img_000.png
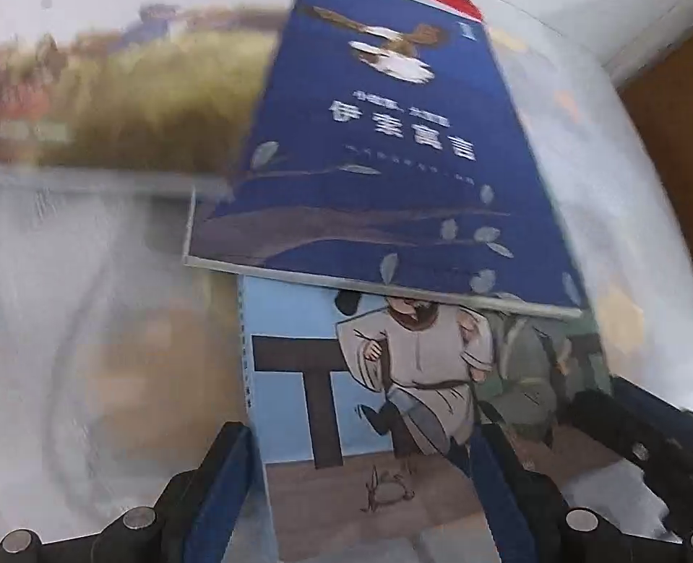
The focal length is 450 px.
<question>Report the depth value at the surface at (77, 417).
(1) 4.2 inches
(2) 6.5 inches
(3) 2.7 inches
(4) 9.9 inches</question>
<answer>1</answer>
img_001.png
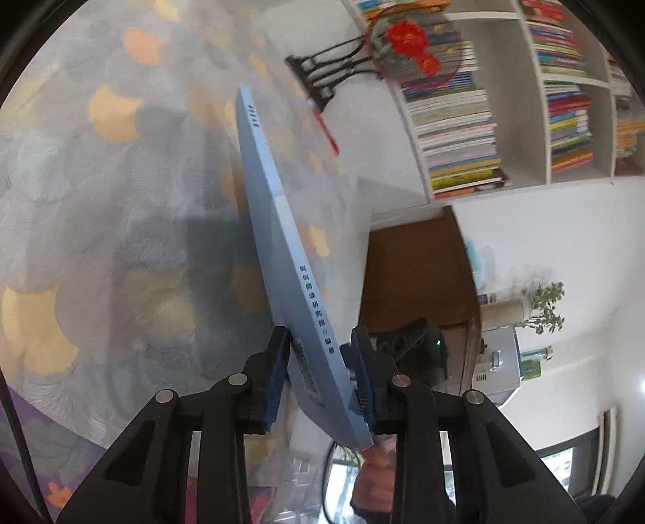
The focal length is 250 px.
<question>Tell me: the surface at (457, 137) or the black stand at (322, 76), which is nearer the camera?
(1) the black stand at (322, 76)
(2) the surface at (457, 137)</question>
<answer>1</answer>
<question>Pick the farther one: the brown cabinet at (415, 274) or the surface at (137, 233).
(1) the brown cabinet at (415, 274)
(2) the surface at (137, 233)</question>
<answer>1</answer>
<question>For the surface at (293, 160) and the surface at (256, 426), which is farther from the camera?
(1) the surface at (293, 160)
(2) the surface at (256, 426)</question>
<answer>1</answer>
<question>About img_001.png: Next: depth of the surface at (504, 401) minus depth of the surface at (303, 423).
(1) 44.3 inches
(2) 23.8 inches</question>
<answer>2</answer>
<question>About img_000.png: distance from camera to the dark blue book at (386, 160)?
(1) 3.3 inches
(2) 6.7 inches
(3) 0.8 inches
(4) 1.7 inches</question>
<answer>2</answer>
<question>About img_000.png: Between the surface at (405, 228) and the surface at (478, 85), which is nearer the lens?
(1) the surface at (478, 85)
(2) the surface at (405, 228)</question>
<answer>2</answer>
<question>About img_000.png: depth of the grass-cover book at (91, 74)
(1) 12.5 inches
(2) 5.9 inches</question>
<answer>2</answer>
